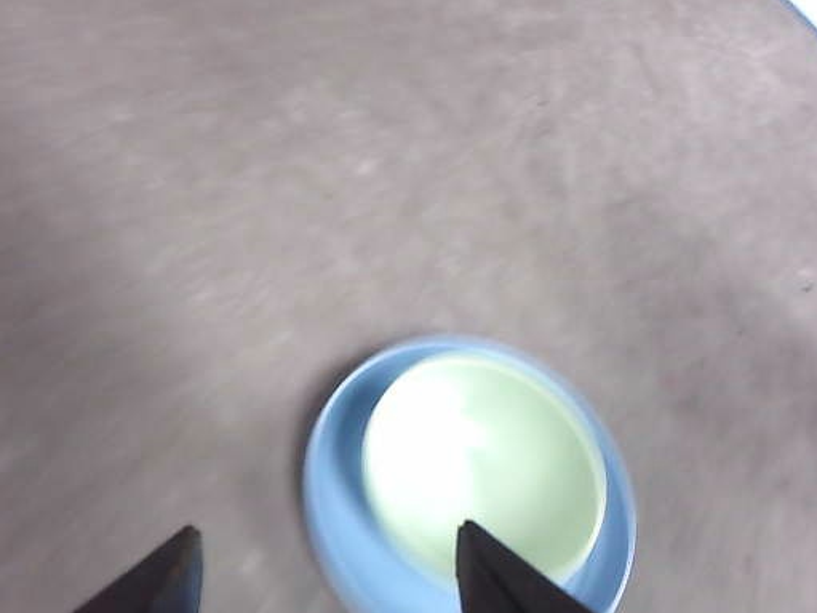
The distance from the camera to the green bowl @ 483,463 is 0.46 m.
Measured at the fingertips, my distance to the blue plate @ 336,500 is 0.30 m.
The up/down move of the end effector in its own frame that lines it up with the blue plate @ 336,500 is 0.14 m down.
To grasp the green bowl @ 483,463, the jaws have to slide right.
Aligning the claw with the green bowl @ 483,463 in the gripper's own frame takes 0.09 m right and 0.14 m down.
